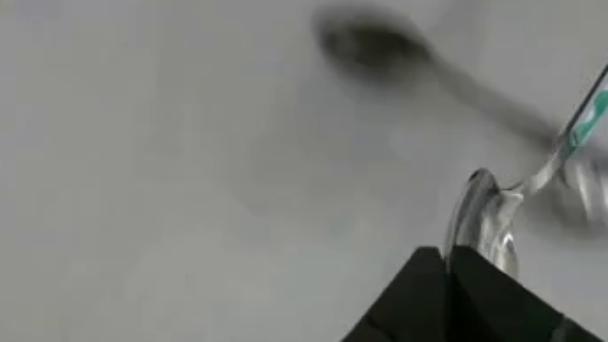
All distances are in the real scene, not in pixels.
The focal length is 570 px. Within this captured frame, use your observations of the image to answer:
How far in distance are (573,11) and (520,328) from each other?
0.339 metres

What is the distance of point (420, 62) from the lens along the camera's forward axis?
284 mm

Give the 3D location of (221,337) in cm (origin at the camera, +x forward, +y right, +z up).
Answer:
(19.0, -2.6, -5.4)

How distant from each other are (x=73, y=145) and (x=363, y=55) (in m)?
0.135

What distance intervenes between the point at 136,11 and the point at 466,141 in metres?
0.158

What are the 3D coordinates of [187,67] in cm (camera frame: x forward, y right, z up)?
(24.7, -4.7, 4.3)

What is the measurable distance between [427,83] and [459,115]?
0.022m

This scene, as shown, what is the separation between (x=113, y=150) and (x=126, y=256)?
4.2cm

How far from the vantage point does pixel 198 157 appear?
0.737ft

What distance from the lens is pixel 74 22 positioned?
0.245 m

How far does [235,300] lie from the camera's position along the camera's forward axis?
0.198 meters

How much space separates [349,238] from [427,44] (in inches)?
4.95

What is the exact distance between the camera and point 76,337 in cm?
18.2

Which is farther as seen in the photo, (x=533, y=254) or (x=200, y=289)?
(x=533, y=254)

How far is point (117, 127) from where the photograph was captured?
0.223m

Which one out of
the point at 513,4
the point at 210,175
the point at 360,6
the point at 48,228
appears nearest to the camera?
the point at 48,228

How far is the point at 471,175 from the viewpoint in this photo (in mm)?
253

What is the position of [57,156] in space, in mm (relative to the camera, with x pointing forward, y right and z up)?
(212, -85, 5)

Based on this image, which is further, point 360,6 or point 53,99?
point 360,6

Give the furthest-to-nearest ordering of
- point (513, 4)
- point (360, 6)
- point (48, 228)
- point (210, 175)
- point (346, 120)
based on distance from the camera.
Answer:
point (513, 4)
point (360, 6)
point (346, 120)
point (210, 175)
point (48, 228)

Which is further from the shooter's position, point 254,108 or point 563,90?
point 563,90

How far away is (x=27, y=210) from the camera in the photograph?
0.653ft

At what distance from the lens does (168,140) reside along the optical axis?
226mm
